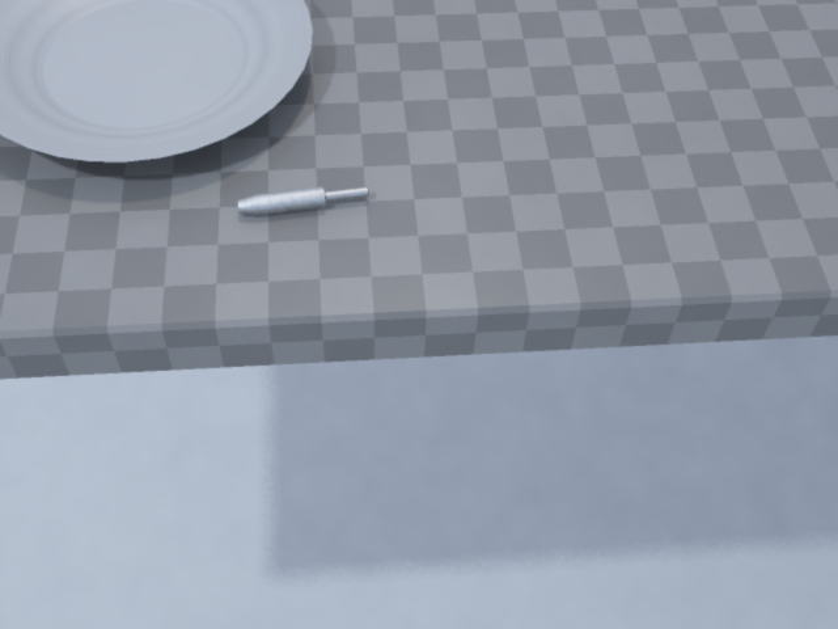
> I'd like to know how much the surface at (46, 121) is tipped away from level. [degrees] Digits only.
22
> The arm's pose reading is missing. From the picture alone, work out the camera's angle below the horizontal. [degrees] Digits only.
53
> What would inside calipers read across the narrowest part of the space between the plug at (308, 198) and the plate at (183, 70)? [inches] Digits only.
1.0
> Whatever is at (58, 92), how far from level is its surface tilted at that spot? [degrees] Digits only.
1
